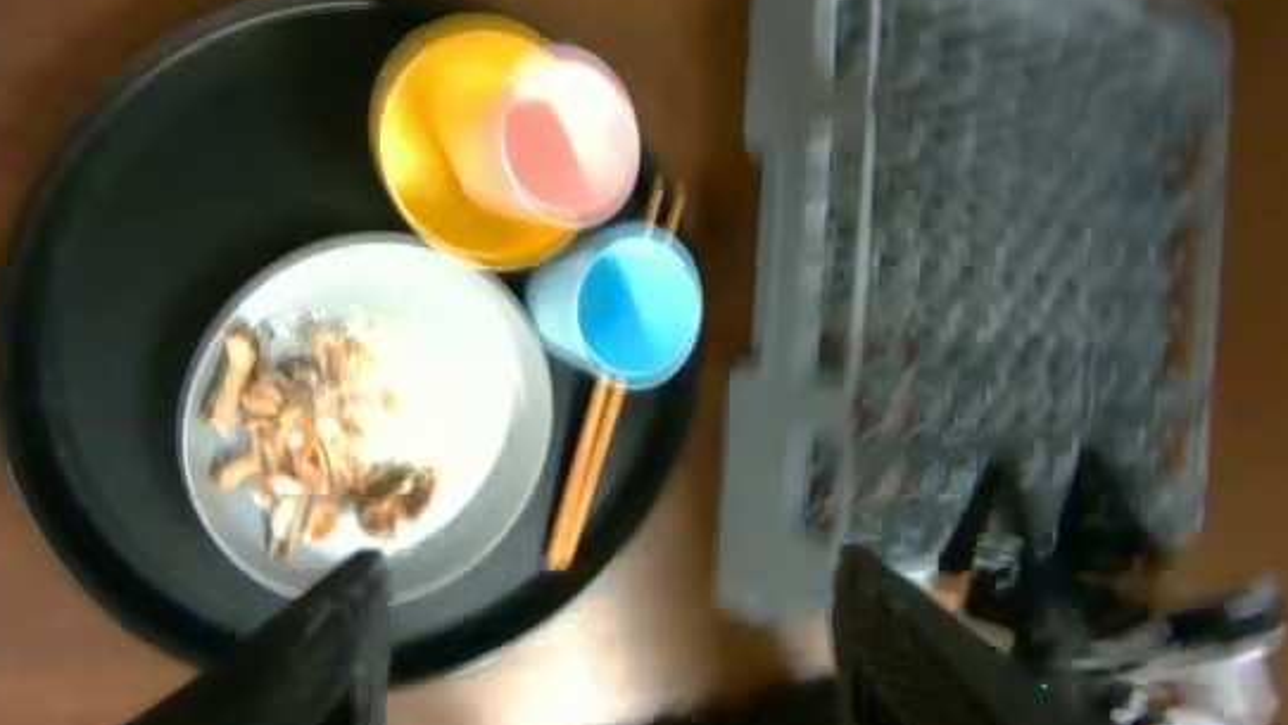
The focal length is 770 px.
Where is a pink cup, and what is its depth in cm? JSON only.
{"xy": [550, 160], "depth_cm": 35.9}
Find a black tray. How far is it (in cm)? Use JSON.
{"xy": [212, 172], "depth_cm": 36.1}
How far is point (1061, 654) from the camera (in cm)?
38.4
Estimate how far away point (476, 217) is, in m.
0.400
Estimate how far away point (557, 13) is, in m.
0.456
